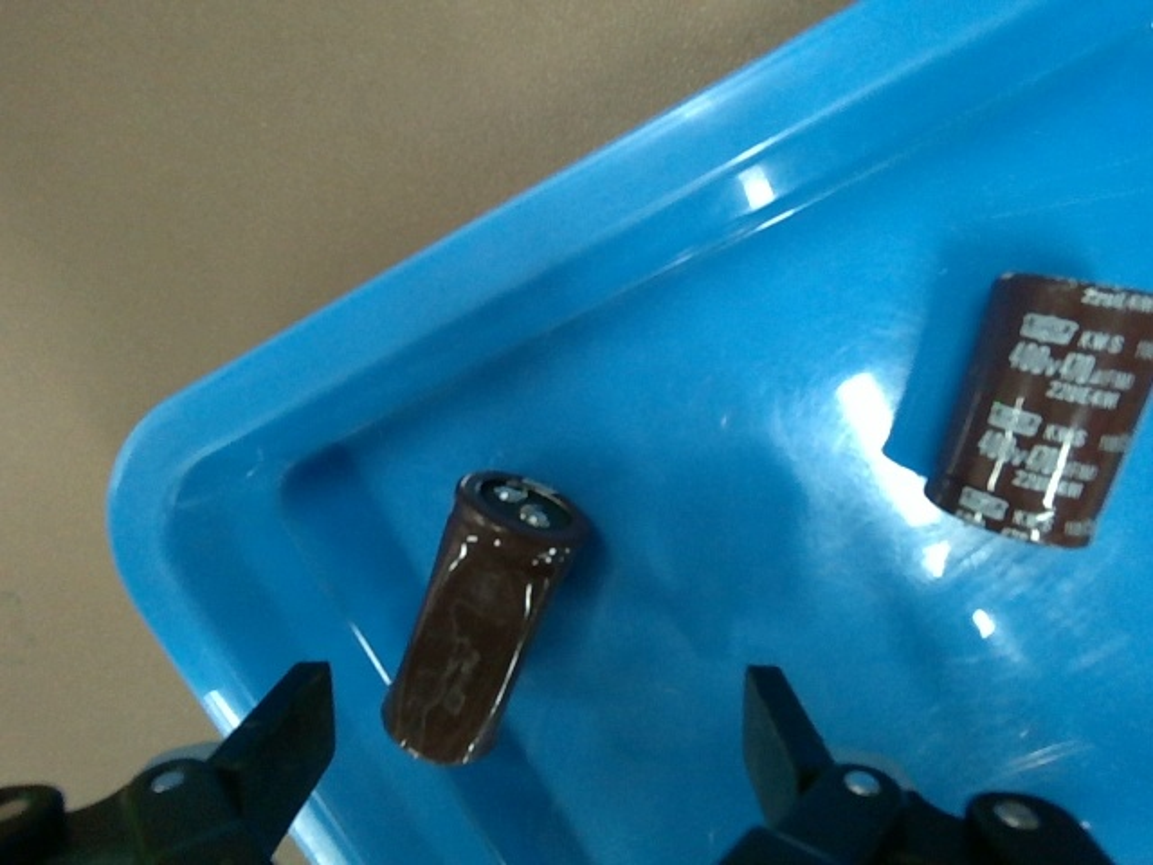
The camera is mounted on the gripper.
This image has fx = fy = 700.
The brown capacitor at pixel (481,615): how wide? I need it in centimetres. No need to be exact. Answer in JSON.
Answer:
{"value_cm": 2}
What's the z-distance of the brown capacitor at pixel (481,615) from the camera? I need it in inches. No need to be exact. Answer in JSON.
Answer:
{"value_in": 6}
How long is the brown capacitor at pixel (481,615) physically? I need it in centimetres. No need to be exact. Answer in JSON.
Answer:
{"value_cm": 7}
